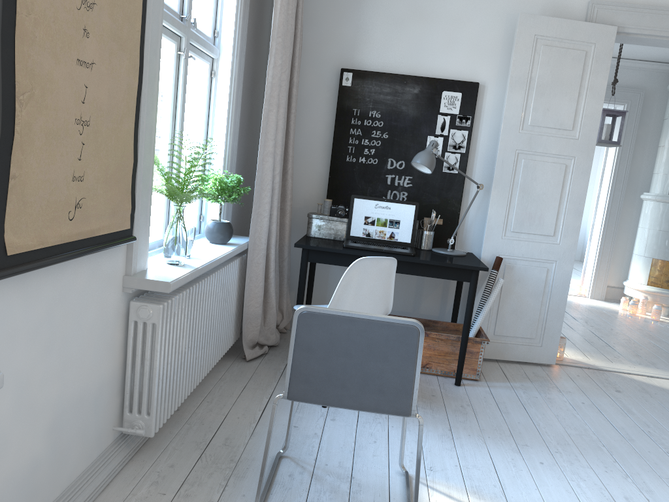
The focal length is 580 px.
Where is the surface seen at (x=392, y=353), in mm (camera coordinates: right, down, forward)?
(190, 299, 1878)

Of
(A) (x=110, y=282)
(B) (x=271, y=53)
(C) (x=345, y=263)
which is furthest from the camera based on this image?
(C) (x=345, y=263)

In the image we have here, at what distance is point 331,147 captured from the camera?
4.14 meters

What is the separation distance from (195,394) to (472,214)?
7.48ft

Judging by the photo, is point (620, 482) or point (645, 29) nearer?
point (620, 482)

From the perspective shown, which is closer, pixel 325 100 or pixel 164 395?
pixel 164 395

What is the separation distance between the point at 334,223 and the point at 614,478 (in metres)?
2.15

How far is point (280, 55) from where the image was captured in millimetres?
3298

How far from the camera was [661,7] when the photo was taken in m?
3.78

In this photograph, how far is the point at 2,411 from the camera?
1.53 meters

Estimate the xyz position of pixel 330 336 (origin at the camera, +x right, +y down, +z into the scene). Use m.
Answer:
(-0.01, 0.24, 1.88)

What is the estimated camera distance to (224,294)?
3.17m

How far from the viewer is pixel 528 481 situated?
8.24ft

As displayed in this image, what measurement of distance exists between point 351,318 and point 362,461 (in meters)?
0.96

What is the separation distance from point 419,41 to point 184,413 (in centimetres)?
285

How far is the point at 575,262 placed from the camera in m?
10.6

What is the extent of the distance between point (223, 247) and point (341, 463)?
128 centimetres

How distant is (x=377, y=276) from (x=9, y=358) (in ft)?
5.93

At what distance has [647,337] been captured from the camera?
5.42m

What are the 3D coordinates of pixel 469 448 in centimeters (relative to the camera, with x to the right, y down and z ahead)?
(64, 89, 275)

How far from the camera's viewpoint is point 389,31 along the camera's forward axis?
3981 millimetres

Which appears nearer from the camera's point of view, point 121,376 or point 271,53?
point 121,376

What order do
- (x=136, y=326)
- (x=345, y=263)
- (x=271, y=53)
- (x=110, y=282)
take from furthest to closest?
(x=345, y=263) → (x=271, y=53) → (x=136, y=326) → (x=110, y=282)
